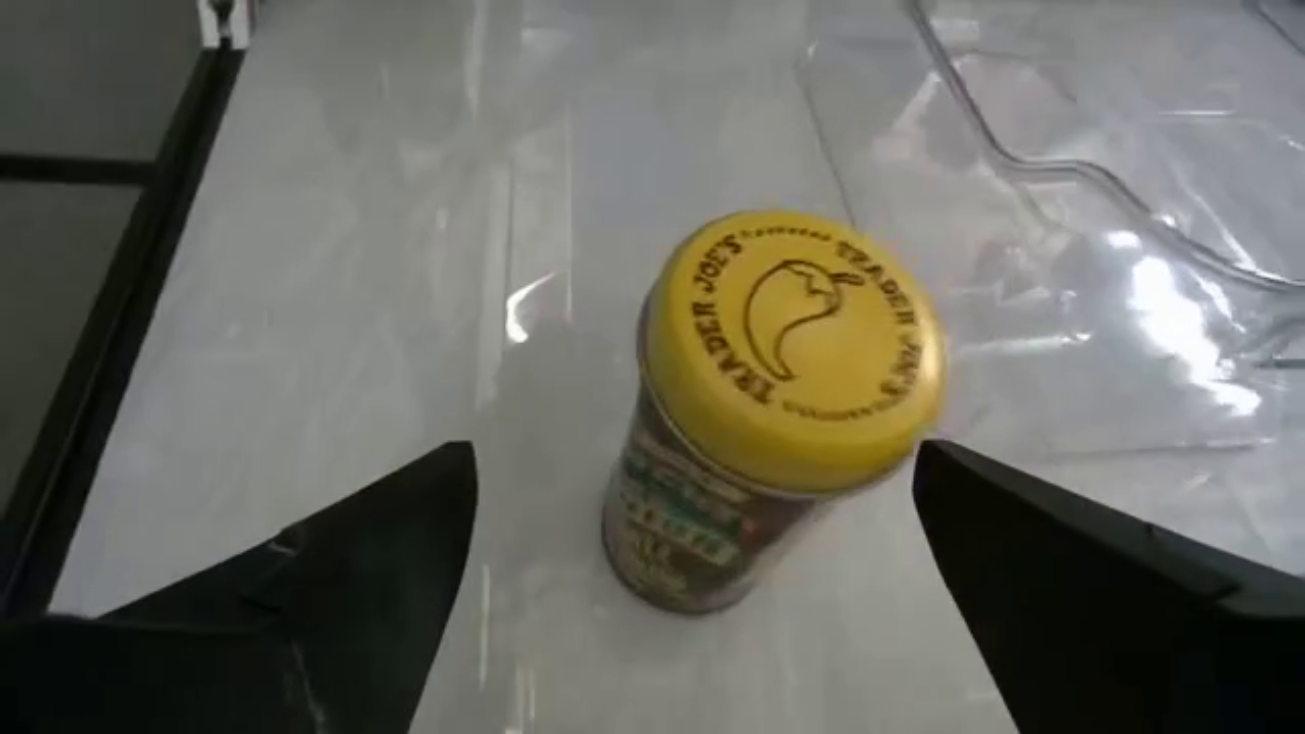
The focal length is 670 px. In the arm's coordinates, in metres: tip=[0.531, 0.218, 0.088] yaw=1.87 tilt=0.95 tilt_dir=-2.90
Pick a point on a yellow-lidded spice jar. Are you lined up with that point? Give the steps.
Yellow-lidded spice jar: at (786, 398)
Spot straight below the gripper: (711, 479)
Offset right in the image ≈ 0.007 m
Offset up in the image ≈ 0.003 m
Image right, in the arm's axes = (cos(yaw), sin(yaw)) = (cos(1.87), sin(1.87)) = (-0.295, 0.956)
Image up, in the arm's axes = (-sin(yaw), cos(yaw)) = (-0.956, -0.295)
Move = offset right · image right + offset up · image up = 0.007 · (-0.295, 0.956) + 0.003 · (-0.956, -0.295) = (-0.005, 0.006) m
Target = tip + move = (0.531, 0.218) + (-0.005, 0.006) = (0.526, 0.224) m
Length of the move = √((-0.005)² + 0.006²) = 0.008 m
Lined up (within 0.02 m)? 0.008 < 0.02, so yes
